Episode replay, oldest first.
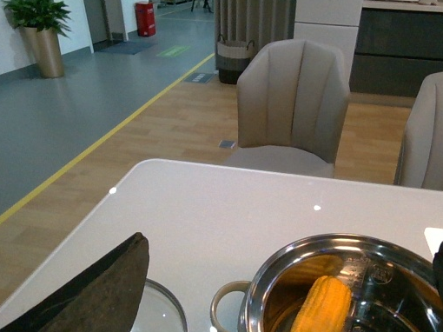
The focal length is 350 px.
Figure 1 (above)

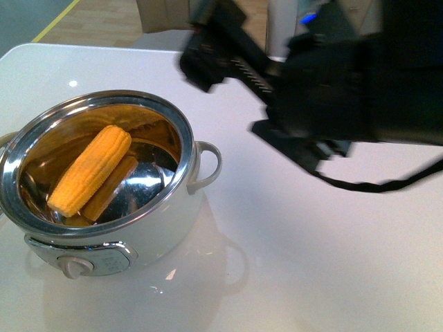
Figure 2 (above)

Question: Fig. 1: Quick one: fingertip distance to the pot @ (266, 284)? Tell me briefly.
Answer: The pot @ (266, 284) is located 282mm from the end effector's fingertips.

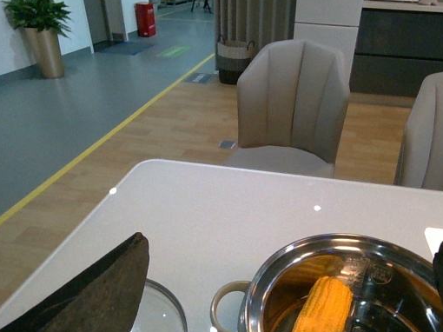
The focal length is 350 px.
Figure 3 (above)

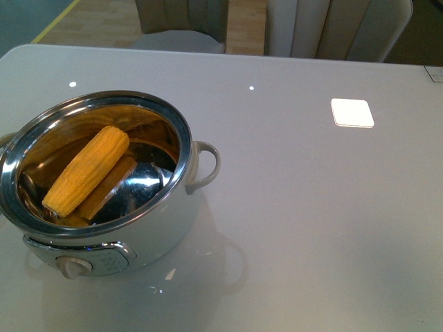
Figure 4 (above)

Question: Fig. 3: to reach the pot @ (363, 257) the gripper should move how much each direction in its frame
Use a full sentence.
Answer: To touch the pot @ (363, 257), the robot must shift its gripper 117mm right, 224mm down and 233mm forward.

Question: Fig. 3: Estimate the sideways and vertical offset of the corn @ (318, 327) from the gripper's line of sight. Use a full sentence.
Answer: Aligning the claw with the corn @ (318, 327) in the end effector's frame takes 55mm right and 254mm down.

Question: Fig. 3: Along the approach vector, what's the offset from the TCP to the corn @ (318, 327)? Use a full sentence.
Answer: The approach depth from the fingertips to the corn @ (318, 327) is about 160mm.

